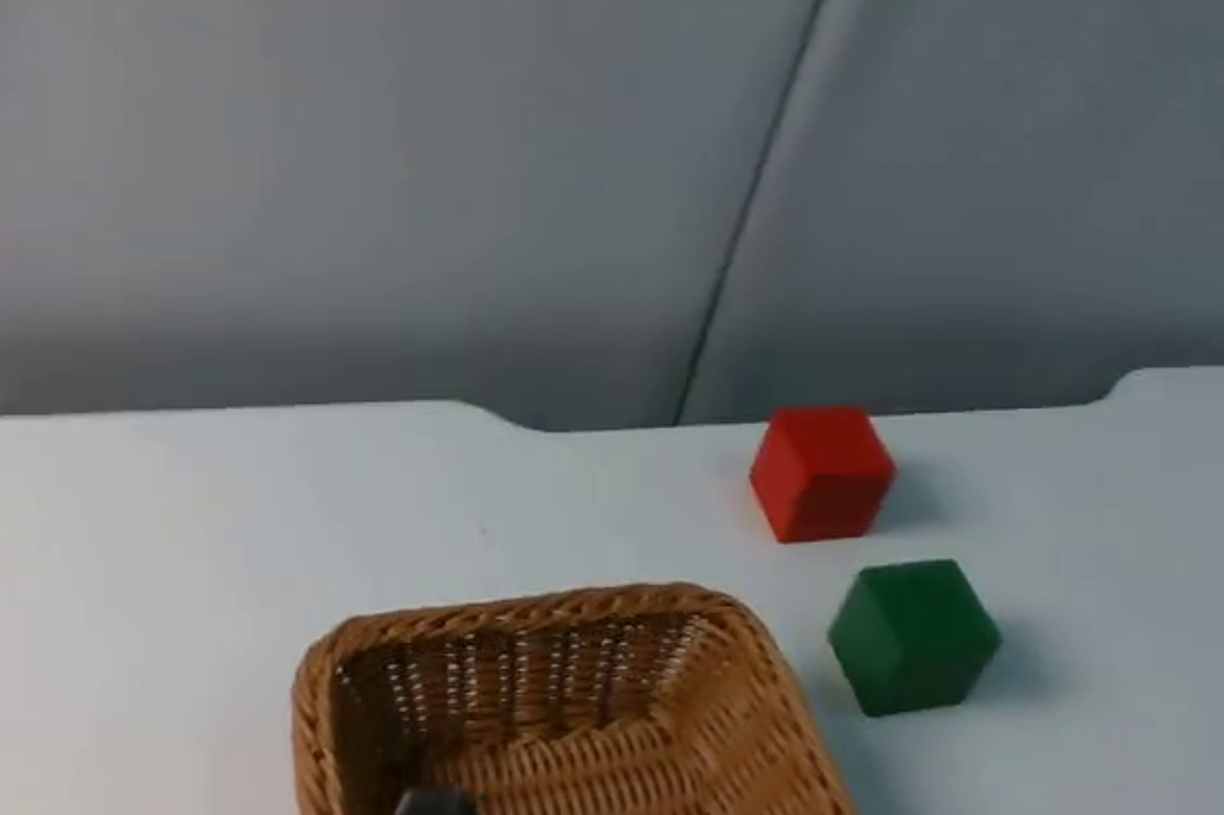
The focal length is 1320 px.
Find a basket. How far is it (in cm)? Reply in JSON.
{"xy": [581, 773], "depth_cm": 55.7}
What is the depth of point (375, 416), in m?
0.706
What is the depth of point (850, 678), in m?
0.621
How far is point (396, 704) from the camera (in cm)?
54.2
